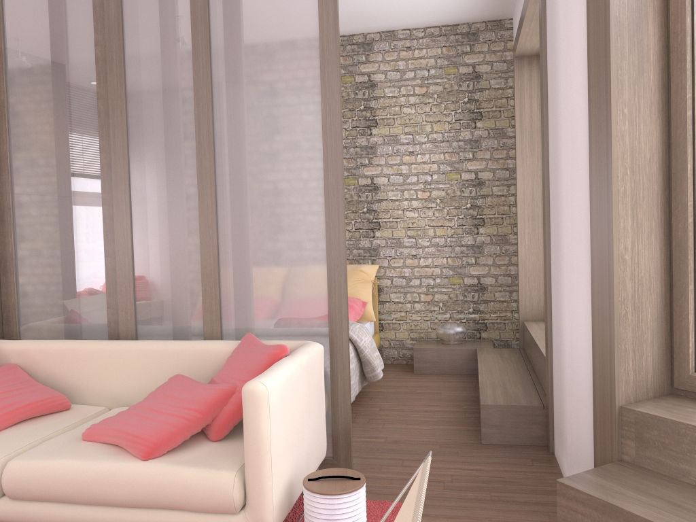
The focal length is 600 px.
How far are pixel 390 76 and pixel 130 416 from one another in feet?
14.2

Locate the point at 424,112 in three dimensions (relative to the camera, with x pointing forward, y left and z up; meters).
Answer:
(5.79, -0.73, 1.43)

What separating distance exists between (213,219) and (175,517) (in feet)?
5.09

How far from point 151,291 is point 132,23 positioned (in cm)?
149

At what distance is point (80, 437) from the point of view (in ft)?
8.50

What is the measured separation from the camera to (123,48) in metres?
3.36

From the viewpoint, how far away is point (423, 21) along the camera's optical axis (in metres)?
5.60

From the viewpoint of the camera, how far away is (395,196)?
5878 mm

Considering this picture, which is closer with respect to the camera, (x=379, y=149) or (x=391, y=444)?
(x=391, y=444)

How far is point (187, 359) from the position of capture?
9.94ft

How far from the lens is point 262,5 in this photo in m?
3.14

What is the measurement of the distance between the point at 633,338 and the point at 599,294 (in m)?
0.25

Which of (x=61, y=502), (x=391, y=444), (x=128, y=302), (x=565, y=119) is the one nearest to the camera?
(x=61, y=502)

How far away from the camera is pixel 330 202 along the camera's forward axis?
3099mm

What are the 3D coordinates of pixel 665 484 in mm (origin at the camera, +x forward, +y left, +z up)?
(2384, -1257, -883)

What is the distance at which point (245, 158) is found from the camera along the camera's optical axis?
126 inches

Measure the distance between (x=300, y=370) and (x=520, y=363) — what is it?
8.64 feet

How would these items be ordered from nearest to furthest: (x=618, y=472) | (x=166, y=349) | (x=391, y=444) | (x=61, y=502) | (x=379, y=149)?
(x=61, y=502) < (x=618, y=472) < (x=166, y=349) < (x=391, y=444) < (x=379, y=149)

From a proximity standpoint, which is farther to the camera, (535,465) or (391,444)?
(391,444)

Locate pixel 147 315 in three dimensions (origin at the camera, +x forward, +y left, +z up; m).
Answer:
(3.40, 1.13, -0.30)

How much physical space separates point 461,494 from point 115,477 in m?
1.59

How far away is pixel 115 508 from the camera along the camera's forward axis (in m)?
2.27
